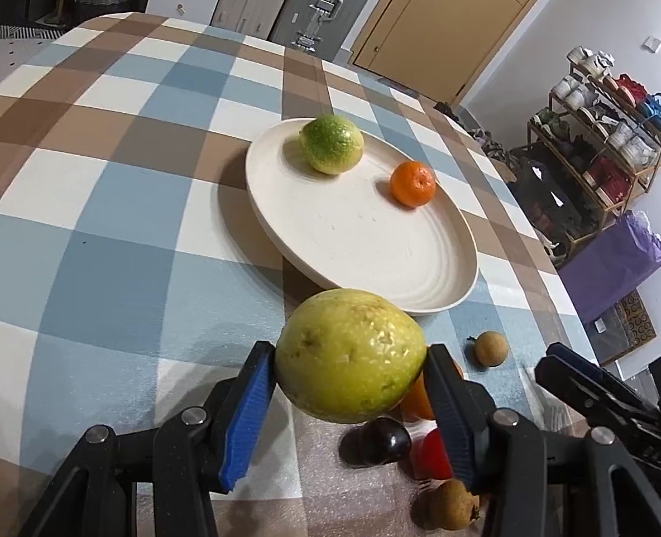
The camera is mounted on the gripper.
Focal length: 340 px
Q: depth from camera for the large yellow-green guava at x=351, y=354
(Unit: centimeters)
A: Roughly 9.9 centimeters.
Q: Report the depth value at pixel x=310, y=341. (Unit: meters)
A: Roughly 0.103 meters.
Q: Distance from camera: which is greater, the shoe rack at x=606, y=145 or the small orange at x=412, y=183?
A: The shoe rack.
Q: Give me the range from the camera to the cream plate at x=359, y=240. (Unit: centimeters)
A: Roughly 25.0 centimeters.
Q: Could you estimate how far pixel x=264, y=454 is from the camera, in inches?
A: Roughly 5.5 inches.
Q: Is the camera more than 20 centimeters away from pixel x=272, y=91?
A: Yes.
